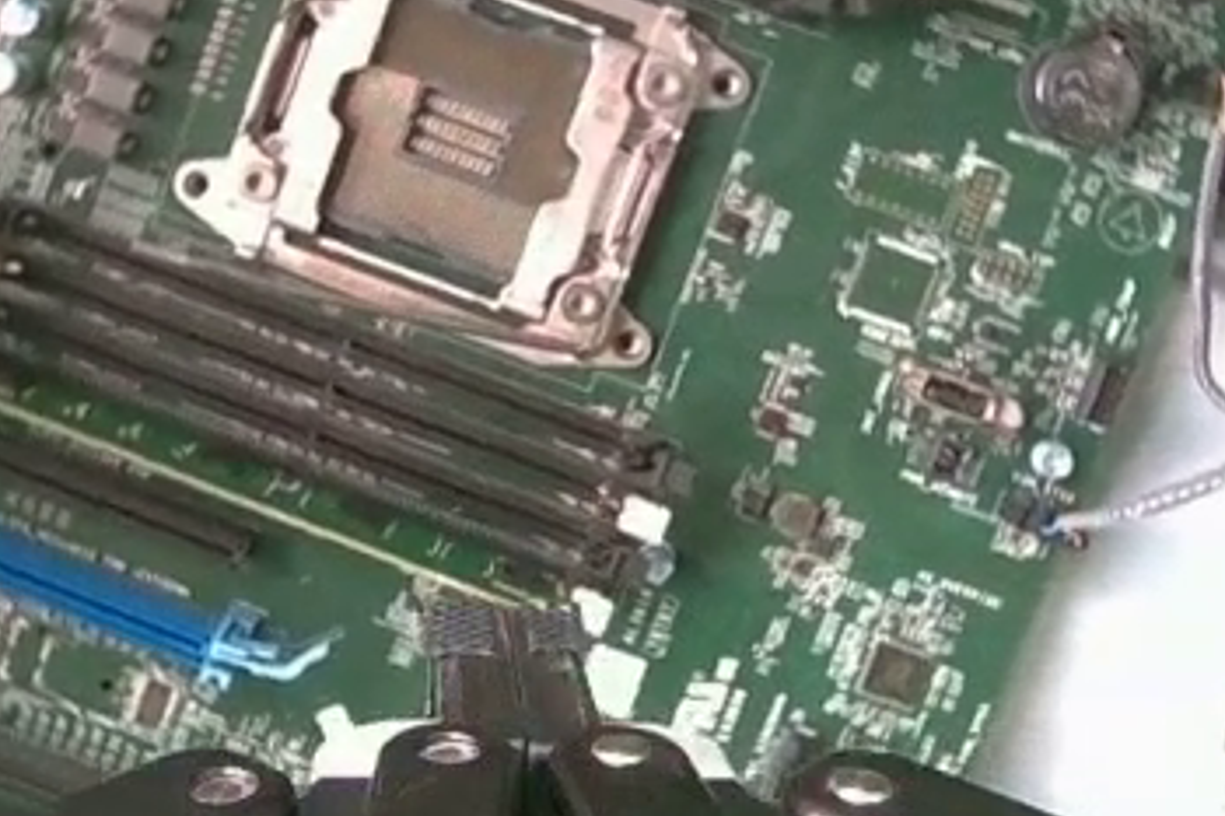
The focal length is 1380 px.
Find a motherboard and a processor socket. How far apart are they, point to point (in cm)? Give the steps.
Motherboard: at (348, 155), depth: about 28.2 cm
Processor socket: at (463, 120), depth: about 28.2 cm
Gap in the image plane: about 2.5 cm
Depth gap = 28.2 - 28.2 = 0.0 cm
Straight-line distance = sqrt(gap in the image plane^2 + depth gap^2) = sqrt(2.5^2 + 0.0^2) = 2.5 cm
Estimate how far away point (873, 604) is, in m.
0.280
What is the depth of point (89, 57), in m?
0.288
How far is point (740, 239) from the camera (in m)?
0.280
